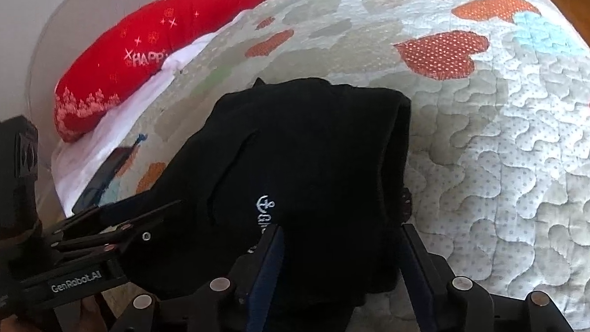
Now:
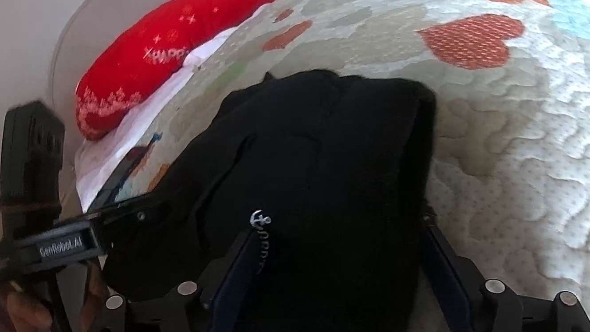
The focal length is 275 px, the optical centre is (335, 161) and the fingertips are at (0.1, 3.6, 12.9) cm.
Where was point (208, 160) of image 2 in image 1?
[214, 155]
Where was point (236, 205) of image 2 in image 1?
[247, 191]
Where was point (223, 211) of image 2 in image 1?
[231, 198]
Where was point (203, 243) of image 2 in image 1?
[215, 226]
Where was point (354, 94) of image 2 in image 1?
[347, 99]
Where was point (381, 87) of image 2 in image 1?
[369, 95]
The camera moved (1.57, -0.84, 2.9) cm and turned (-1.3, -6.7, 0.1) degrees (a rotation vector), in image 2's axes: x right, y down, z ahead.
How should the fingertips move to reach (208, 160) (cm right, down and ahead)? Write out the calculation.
Match in image 1: (214, 155)
Lens distortion: small
Corrected for the turn = (214, 155) rotated by (1.3, 6.7, -0.1) degrees = (251, 149)
Disparity in x = 251 - 208 = 43 px
Pixels from centre = 251 - 335 = -84 px
Depth = (focal length · move right - pixels from centre · move ahead) / disparity = (275 · 1.57 - (-84) · 2.9) / 43 = (431.75 - (-243.6)) / 43 = 675.35 / 43 = 15.7 cm
Right of the camera ≈ -7.8 cm
Down from the camera ≈ -0.1 cm
From the fingertips = (right, down, depth) - fingertips = (-7.8, -0.1, 15.7) - (0.1, 3.6, 12.9) = (-7.9, -3.7, 2.8) cm
Between the fingers? no
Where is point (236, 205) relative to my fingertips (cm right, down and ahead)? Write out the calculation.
Match in image 1: (247, 191)
Lens distortion: small
Corrected for the turn = (247, 191) rotated by (1.3, 6.7, -0.1) degrees = (282, 184)
Disparity in x = 282 - 236 = 46 px
Pixels from centre = 282 - 335 = -53 px
Depth = (focal length · move right - pixels from centre · move ahead) / disparity = (275 · 1.57 - (-53) · 2.9) / 46 = (431.75 - (-153.7)) / 46 = 585.45 / 46 = 12.7 cm
Right of the camera ≈ -4.8 cm
Down from the camera ≈ 2.1 cm
From the fingertips = (right, down, depth) - fingertips = (-4.8, 2.1, 12.7) - (0.1, 3.6, 12.9) = (-4.9, -1.5, -0.2) cm
Between the fingers? maybe
